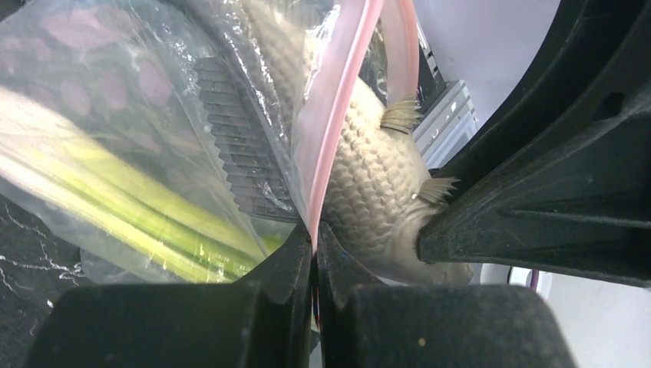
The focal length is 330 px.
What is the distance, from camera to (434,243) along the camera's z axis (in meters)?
0.13

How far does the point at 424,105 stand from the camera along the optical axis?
58.4 centimetres

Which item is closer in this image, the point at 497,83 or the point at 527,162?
the point at 527,162

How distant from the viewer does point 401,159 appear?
14.2 cm

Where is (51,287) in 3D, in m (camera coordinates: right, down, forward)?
(-0.236, 0.088, 0.289)

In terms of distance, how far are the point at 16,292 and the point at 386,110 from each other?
33.6 centimetres

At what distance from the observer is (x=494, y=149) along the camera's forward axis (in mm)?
141

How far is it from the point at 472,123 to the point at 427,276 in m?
0.61

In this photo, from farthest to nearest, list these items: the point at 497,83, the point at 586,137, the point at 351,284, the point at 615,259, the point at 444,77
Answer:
1. the point at 444,77
2. the point at 497,83
3. the point at 615,259
4. the point at 586,137
5. the point at 351,284

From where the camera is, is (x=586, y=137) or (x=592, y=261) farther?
(x=592, y=261)

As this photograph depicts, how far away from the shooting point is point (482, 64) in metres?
0.58

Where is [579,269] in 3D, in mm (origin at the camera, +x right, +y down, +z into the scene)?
(95, 30, 120)

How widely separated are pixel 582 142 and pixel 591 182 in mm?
22

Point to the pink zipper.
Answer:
(338,130)

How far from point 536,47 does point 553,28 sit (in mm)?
476

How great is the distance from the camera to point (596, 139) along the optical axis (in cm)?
10.4

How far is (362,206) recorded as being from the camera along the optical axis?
5.57 inches

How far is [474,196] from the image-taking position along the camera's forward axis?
124 mm
